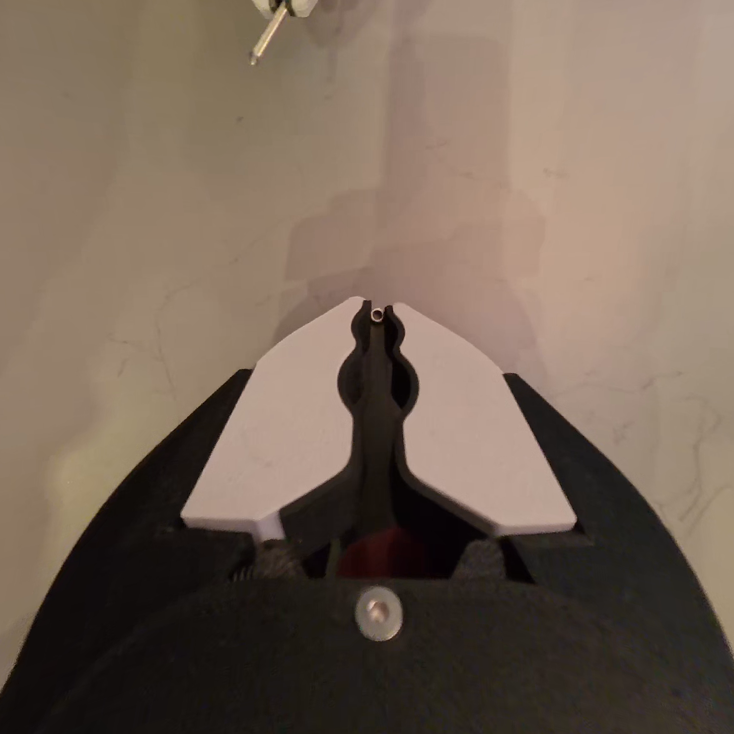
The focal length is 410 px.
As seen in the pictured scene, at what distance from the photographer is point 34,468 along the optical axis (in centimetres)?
14.0

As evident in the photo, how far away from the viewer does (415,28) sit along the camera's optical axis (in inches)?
6.08

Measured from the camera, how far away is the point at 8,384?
0.14 metres

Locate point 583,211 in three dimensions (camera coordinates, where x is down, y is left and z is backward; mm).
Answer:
(-62, -86, -152)

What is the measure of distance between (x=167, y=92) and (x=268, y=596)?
6.98 inches

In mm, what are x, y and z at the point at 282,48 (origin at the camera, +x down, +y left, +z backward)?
(-129, 34, -152)

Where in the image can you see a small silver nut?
[377, 314]

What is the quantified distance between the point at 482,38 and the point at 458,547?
190 mm

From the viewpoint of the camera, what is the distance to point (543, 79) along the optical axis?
0.507 feet

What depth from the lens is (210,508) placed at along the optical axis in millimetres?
69

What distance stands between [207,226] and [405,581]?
0.449ft

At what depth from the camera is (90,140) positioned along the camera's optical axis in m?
0.15

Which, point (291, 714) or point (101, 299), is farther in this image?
point (101, 299)

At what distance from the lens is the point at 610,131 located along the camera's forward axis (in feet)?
0.51

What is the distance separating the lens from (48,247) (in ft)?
0.47

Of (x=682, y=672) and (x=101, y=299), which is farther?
(x=101, y=299)

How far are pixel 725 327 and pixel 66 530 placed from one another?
0.24 m
